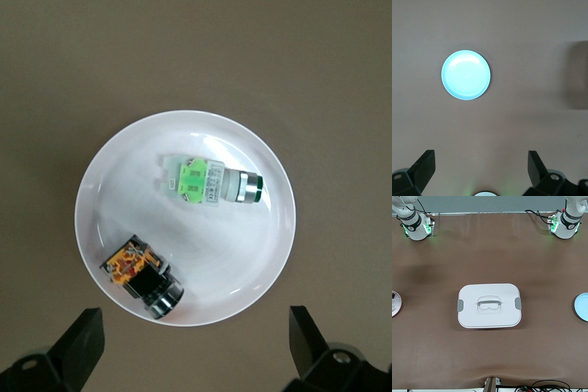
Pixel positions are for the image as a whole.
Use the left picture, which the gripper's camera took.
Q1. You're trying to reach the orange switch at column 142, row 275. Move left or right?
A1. left

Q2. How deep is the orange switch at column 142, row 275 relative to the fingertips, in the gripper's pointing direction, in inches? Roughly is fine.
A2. 4 in

